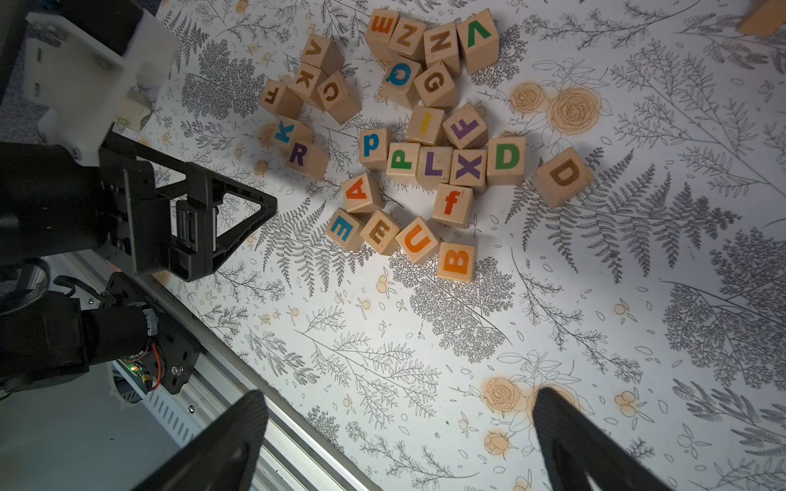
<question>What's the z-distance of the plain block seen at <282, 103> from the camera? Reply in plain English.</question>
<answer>In this image, the depth of the plain block seen at <282, 103> is roughly 307 mm.</answer>
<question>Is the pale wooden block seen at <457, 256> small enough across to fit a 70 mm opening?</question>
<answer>yes</answer>
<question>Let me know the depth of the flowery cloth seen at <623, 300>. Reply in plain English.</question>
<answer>The distance from the camera to the flowery cloth seen at <623, 300> is 217 mm.</answer>
